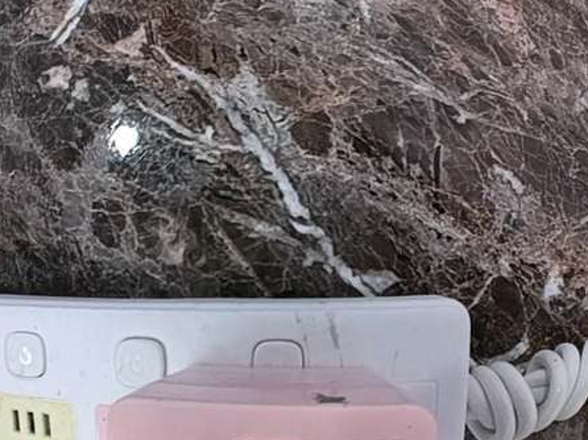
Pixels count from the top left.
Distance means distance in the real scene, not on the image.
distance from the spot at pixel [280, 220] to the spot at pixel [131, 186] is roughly 58 millimeters
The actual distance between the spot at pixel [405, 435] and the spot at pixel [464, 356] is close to 68 millimeters.
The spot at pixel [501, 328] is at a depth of 160 millimeters.
